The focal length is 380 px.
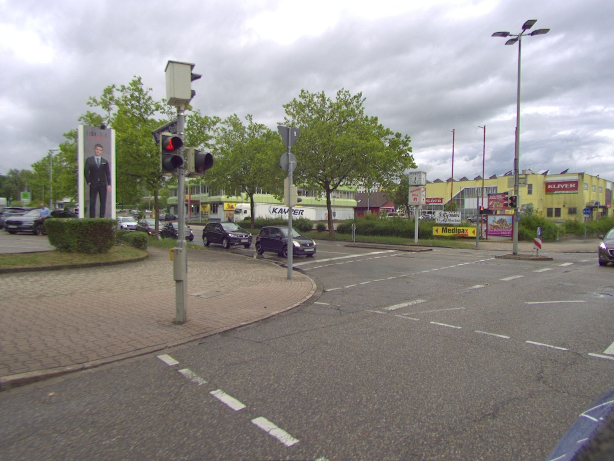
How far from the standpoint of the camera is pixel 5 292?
6.99 meters

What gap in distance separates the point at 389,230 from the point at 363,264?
18.8 metres

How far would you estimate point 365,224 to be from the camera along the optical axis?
3631cm

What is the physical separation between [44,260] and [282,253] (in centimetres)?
1164

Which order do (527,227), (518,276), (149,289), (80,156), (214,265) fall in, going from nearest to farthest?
(149,289), (518,276), (214,265), (80,156), (527,227)

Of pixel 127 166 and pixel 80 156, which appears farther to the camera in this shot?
pixel 127 166

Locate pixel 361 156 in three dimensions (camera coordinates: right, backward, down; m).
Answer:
(3.83, -26.95, -4.97)

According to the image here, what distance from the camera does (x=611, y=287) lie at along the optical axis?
9888mm

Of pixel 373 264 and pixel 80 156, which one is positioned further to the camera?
pixel 80 156

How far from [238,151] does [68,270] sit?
2789 cm

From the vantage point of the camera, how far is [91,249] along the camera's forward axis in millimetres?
11945

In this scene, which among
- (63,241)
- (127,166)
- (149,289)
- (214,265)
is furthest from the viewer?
(127,166)

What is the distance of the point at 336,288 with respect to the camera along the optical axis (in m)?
10.2

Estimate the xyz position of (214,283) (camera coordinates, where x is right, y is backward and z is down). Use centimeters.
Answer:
(-243, -989, 133)

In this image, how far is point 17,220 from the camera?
20.1 metres

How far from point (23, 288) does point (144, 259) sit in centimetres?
709

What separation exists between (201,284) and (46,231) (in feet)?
18.3

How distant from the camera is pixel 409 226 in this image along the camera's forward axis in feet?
109

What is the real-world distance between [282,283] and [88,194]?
1198 cm

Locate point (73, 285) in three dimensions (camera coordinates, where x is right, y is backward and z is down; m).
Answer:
(-5.14, -8.15, 1.17)

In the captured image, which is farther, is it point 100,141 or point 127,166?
point 127,166

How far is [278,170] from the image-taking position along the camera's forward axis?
33502mm

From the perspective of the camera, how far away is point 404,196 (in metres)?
35.2
